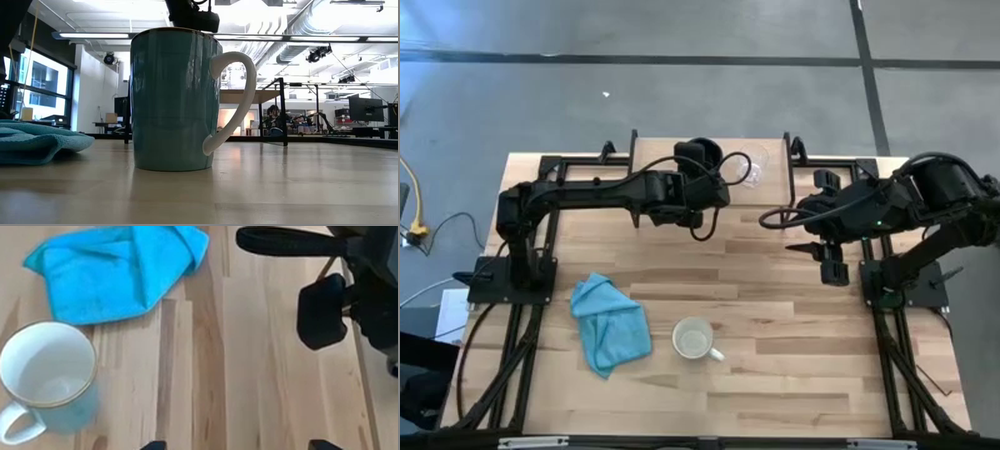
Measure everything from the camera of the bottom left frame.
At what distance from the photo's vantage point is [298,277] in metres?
0.680

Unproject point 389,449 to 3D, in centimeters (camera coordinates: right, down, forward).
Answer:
(18.0, 10.5, 38.6)

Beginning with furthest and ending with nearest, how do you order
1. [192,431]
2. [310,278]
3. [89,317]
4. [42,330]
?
[310,278] → [89,317] → [192,431] → [42,330]

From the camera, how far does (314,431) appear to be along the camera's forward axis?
1.795 feet

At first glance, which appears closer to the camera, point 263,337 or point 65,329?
point 65,329

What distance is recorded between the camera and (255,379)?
576 mm

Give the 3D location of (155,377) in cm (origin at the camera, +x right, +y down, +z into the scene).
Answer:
(-5.7, 5.3, 55.7)

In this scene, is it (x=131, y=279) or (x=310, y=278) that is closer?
(x=131, y=279)

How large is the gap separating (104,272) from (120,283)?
30 mm

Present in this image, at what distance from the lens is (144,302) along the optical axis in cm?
59.1

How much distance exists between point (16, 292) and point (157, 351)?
0.213m

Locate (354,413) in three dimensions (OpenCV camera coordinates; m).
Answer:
(0.213, 0.103, 0.569)

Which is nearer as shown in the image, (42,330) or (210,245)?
(42,330)

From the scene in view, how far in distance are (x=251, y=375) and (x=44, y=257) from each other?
33.7cm

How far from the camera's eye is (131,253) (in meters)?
0.621

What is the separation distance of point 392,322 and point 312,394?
0.996ft

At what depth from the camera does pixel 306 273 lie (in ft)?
2.255

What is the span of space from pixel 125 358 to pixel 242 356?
0.524 feet

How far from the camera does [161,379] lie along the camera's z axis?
1.829ft

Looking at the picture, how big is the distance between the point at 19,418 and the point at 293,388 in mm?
347

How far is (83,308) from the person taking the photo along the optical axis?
576 millimetres

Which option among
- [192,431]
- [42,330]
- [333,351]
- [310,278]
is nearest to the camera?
[42,330]

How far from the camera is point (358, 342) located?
45.5 centimetres
